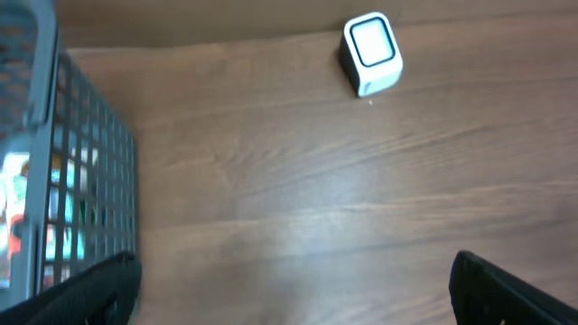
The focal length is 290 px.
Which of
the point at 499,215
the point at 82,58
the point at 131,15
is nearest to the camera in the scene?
the point at 499,215

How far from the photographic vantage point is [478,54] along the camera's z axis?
0.621m

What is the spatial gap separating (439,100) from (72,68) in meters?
0.607

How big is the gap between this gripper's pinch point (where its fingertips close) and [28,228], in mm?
243

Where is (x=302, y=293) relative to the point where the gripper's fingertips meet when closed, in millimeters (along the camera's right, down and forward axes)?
(22, 178, 379)

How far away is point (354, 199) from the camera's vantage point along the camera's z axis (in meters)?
0.522

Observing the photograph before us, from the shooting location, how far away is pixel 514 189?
0.534 meters

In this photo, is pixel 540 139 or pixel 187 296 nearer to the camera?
pixel 187 296

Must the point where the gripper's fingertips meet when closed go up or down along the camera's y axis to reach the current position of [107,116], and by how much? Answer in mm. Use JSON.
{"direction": "up", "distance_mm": 100}

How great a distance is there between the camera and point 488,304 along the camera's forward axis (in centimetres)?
7.1

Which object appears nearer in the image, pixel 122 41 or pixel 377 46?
pixel 377 46

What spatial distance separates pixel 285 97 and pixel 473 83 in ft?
1.275

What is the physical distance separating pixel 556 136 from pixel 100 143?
792mm

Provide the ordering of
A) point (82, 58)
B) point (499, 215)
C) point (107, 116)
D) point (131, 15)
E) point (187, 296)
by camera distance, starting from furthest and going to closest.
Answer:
1. point (82, 58)
2. point (131, 15)
3. point (499, 215)
4. point (187, 296)
5. point (107, 116)

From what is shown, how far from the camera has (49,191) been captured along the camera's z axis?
0.244 metres

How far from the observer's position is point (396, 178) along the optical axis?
535mm

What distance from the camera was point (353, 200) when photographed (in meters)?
0.521

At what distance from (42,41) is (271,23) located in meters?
0.425

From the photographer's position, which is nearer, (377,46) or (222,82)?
(377,46)

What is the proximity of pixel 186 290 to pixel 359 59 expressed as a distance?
494 mm

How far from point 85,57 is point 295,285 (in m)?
0.617

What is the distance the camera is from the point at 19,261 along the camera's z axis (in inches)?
8.69

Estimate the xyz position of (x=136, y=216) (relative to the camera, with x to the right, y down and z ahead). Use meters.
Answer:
(-0.257, 0.089, 0.491)

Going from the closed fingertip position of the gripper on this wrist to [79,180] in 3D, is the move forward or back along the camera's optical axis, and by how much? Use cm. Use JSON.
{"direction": "forward", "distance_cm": 22.6}

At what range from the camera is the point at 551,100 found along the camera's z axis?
0.591 metres

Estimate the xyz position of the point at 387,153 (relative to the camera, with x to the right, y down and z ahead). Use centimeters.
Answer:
(18.4, -1.8, 54.9)

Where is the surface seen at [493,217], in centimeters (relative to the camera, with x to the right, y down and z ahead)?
(36.3, 9.6, 51.7)
